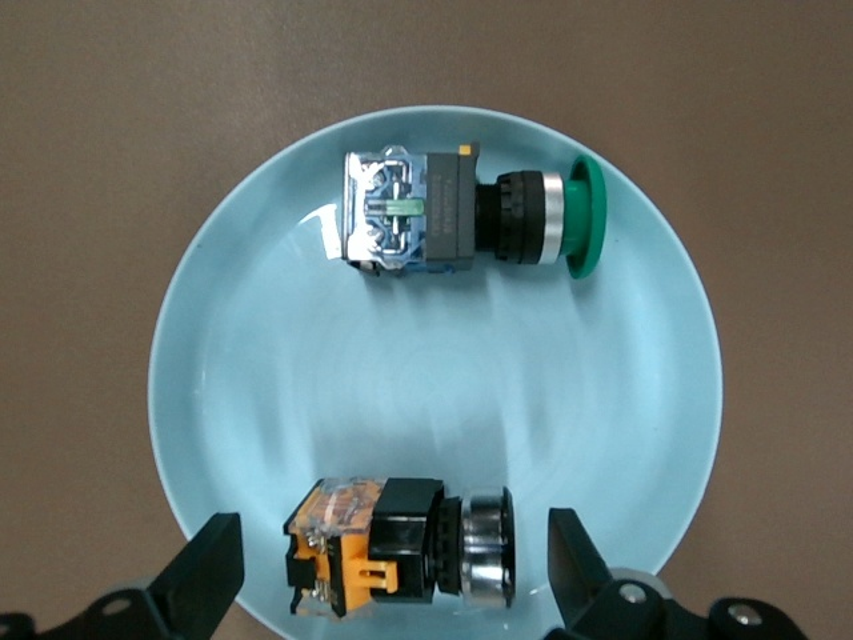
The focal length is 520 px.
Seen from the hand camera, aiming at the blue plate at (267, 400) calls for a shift up.
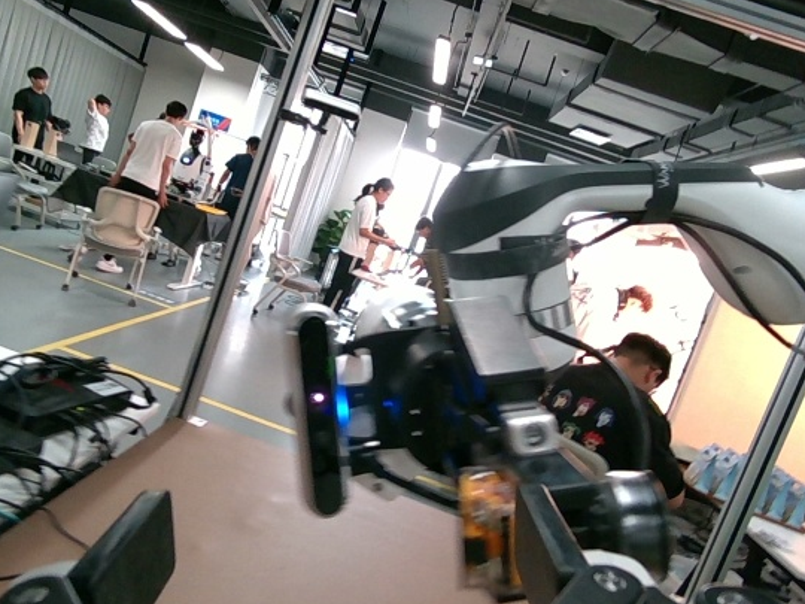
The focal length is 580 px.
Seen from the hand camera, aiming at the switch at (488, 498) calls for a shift down.
